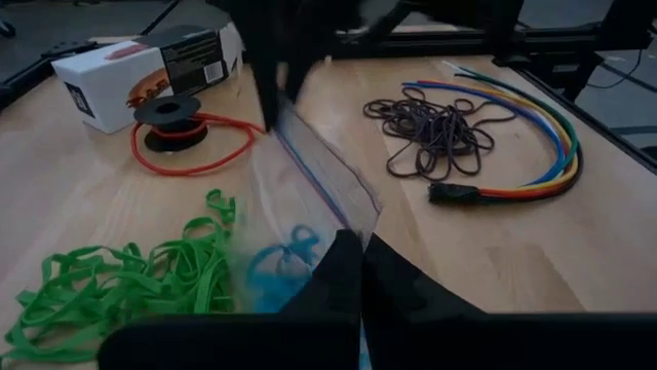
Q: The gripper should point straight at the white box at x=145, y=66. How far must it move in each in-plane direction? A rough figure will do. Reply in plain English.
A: Approximately 23 cm to the left and 6 cm up.
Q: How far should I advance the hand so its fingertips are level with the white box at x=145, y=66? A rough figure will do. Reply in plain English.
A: Something like 31 cm.
